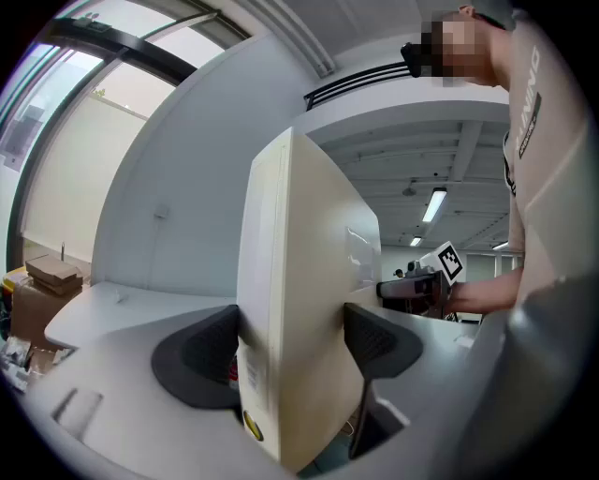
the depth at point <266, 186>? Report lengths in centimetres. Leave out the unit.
8.2
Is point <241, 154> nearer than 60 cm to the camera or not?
nope
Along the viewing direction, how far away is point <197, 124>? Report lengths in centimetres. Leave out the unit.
75.9
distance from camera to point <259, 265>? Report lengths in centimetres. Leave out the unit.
7.2
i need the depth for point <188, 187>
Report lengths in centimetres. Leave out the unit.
80.0
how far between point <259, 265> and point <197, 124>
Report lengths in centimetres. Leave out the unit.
133.6
